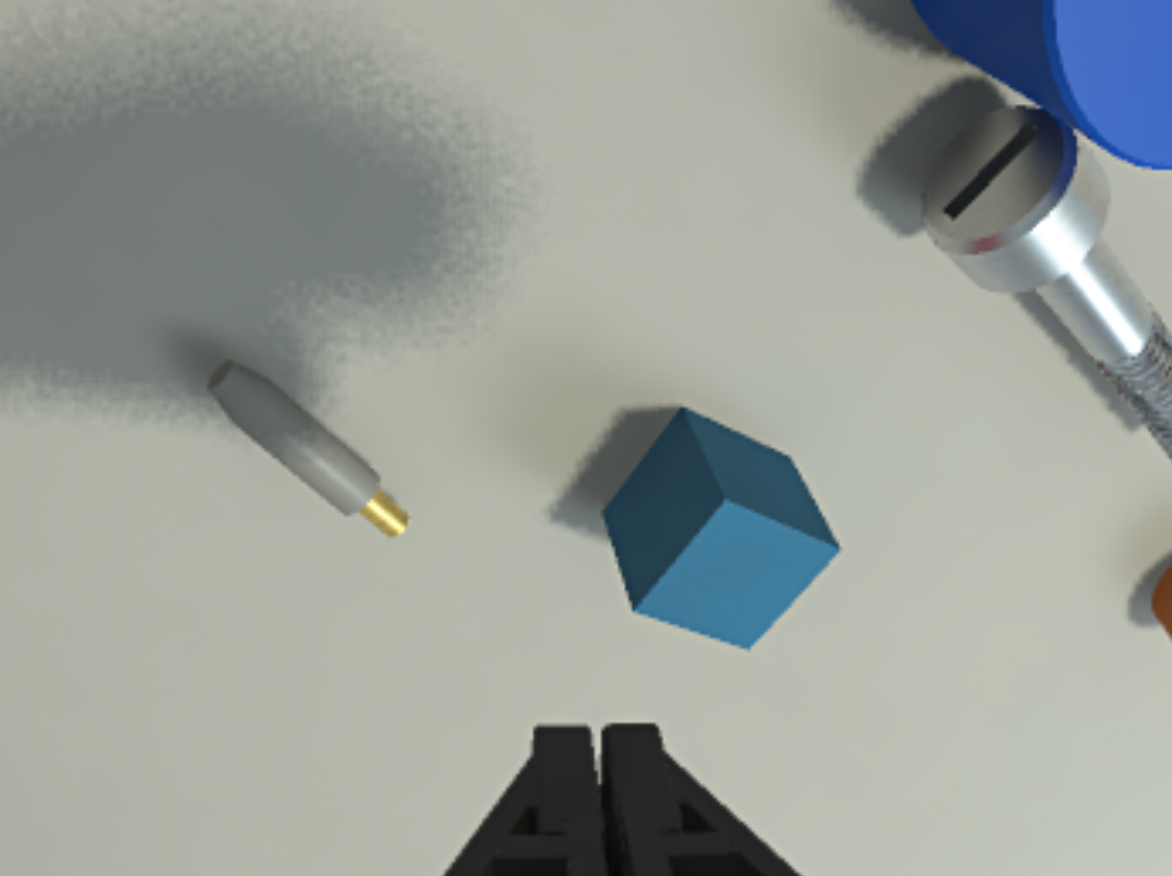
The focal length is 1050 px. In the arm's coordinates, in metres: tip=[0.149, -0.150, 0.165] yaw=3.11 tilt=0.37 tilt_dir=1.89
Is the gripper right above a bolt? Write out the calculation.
Bolt: at (1034, 229)
Spot straight below the gripper: (498, 376)
Offset right in the picture: about 0.076 m
Offset up in the picture: about 0.041 m
Picture right, in the arm's axes = (cos(yaw), sin(yaw)) = (cos(3.11), sin(3.11)) = (-1.000, 0.032)
Picture up, in the arm's axes = (-sin(yaw), cos(yaw)) = (-0.032, -1.000)
Move = offset right * picture right + offset up * picture up = 0.076 * (-1.000, 0.032) + 0.041 * (-0.032, -1.000) = (-0.077, -0.039) m
Goal = tip + move = (0.149, -0.150) + (-0.077, -0.039) = (0.072, -0.189) m
Length of the move = sqrt((-0.077)^2 + (-0.039)^2) = 0.086 m
Lined up (within 0.02 m)? 0.086 >= 0.02, so no
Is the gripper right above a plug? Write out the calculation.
Plug: at (304, 446)
Spot straight below the gripper: (498, 376)
Offset right in the picture: about -0.034 m
Offset up in the picture: about -0.005 m
Picture right, in the arm's axes = (cos(yaw), sin(yaw)) = (cos(3.11), sin(3.11)) = (-1.000, 0.032)
Picture up, in the arm's axes = (-sin(yaw), cos(yaw)) = (-0.032, -1.000)
Move = offset right * picture right + offset up * picture up = -0.034 * (-1.000, 0.032) + (-0.005) * (-0.032, -1.000) = (0.034, 0.004) m
Goal = tip + move = (0.149, -0.150) + (0.034, 0.004) = (0.183, -0.146) m
Length of the move = sqrt(0.034^2 + 0.004^2) = 0.034 m
Lined up (within 0.02 m)? 0.034 >= 0.02, so no
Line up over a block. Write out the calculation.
Block: at (715, 531)
Spot straight below the gripper: (498, 376)
Offset right in the picture: about 0.032 m
Offset up in the picture: about -0.015 m
Picture right, in the arm's axes = (cos(yaw), sin(yaw)) = (cos(3.11), sin(3.11)) = (-1.000, 0.032)
Picture up, in the arm's axes = (-sin(yaw), cos(yaw)) = (-0.032, -1.000)
Move = offset right * picture right + offset up * picture up = 0.032 * (-1.000, 0.032) + (-0.015) * (-0.032, -1.000) = (-0.032, 0.016) m
Goal = tip + move = (0.149, -0.150) + (-0.032, 0.016) = (0.117, -0.134) m
Length of the move = sqrt((-0.032)^2 + 0.016^2) = 0.036 m
Lined up already (within 0.02 m)? 0.036 >= 0.02, so no
